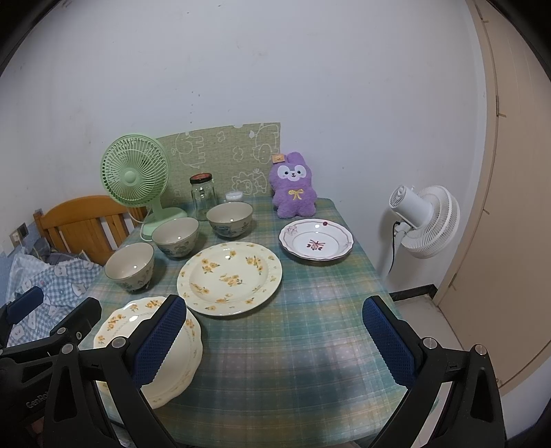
Figure out the depth difference between the round yellow-flowered plate at (229, 277) and the closer point at (293, 380)
Answer in a sentence. Answer: Seen from the camera, the round yellow-flowered plate at (229, 277) lies further off than the point at (293, 380) by about 0.179 metres.
Figure out the depth difference between the white floor fan at (425, 220) and the closer point at (165, 378)
Answer in a sentence. Answer: Seen from the camera, the white floor fan at (425, 220) lies further off than the point at (165, 378) by about 0.378 metres.
Figure out the depth difference between the point at (233, 200) and the closer point at (121, 161)
Answer in a sentence. Answer: Seen from the camera, the point at (233, 200) lies further off than the point at (121, 161) by about 0.194 metres.
Figure out the depth difference between the point at (183, 110) and the closer point at (399, 395)
Answer in a sentence. Answer: Seen from the camera, the point at (183, 110) lies further off than the point at (399, 395) by about 0.388 metres.
Say whether the point at (205, 278) is located less than 0.9 metres from the camera that shot this. (Y/N) Answer: Y.
